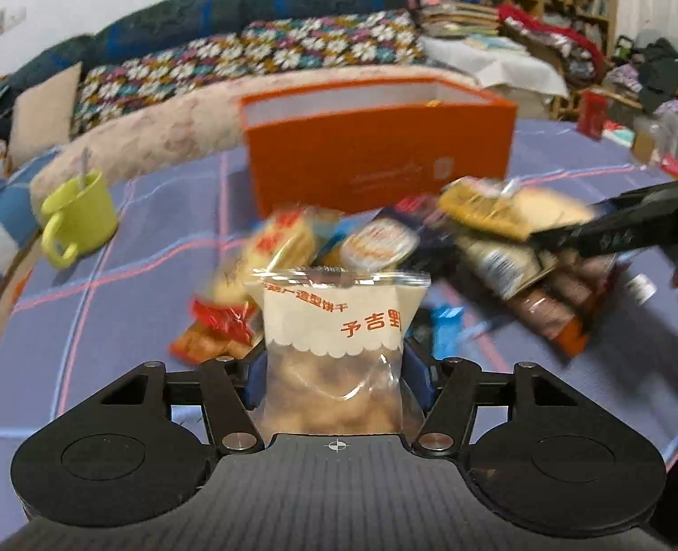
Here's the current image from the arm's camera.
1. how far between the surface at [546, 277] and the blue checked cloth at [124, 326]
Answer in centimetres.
About 32.8 cm.
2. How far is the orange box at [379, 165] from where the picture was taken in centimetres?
About 29.4 cm.
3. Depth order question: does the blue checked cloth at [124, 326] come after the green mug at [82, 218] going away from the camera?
No.
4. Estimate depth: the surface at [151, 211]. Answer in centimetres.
About 36.5 cm.
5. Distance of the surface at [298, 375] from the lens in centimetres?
About 12.1 cm.
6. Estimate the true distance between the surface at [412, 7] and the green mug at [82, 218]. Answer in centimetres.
About 168.4 cm.
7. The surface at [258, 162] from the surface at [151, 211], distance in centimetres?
About 19.8 cm.
